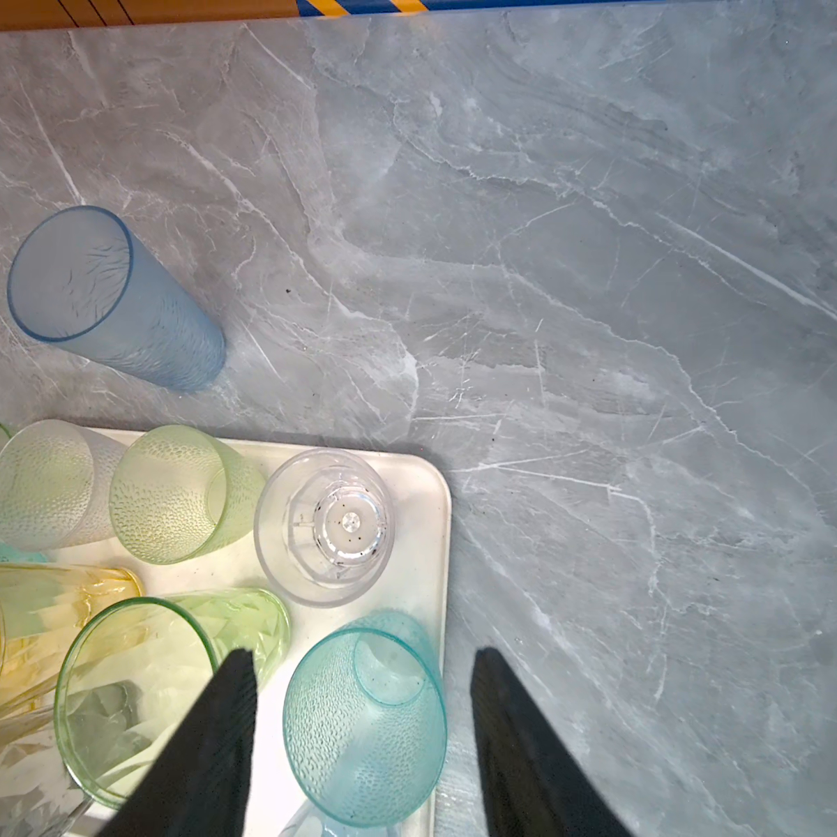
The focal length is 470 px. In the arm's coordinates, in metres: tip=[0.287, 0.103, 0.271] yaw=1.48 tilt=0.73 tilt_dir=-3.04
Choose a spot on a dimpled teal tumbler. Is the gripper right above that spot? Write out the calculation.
Dimpled teal tumbler: pixel (366, 719)
Spot straight below the gripper: (426, 572)
Offset right in the image ≈ -0.025 m
Offset up in the image ≈ -0.056 m
Image right, in the arm's axes = (cos(yaw), sin(yaw)) = (cos(1.48), sin(1.48)) = (0.091, 0.996)
Image up, in the arm's axes = (-sin(yaw), cos(yaw)) = (-0.996, 0.091)
Move = offset right × image right + offset up × image up = -0.025 × (0.091, 0.996) + (-0.056) × (-0.996, 0.091) = (0.054, -0.030) m
Goal = tip + move = (0.287, 0.103) + (0.054, -0.030) = (0.341, 0.073) m
Distance to move = √(0.054² + (-0.030)²) = 0.062 m
Lined up (within 0.02 m)? 0.062 ≥ 0.02, so no
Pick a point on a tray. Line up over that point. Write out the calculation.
Tray: pixel (412, 585)
Spot straight below the gripper: (426, 572)
Offset right in the image ≈ -0.009 m
Offset up in the image ≈ -0.008 m
Image right, in the arm's axes = (cos(yaw), sin(yaw)) = (cos(1.48), sin(1.48)) = (0.091, 0.996)
Image up, in the arm's axes = (-sin(yaw), cos(yaw)) = (-0.996, 0.091)
Move = offset right × image right + offset up × image up = -0.009 × (0.091, 0.996) + (-0.008) × (-0.996, 0.091) = (0.007, -0.010) m
Goal = tip + move = (0.287, 0.103) + (0.007, -0.010) = (0.294, 0.093) m
Distance to move = √(0.007² + (-0.010)²) = 0.012 m
Lined up before the move (within 0.02 m)? 0.012 < 0.02, so yes
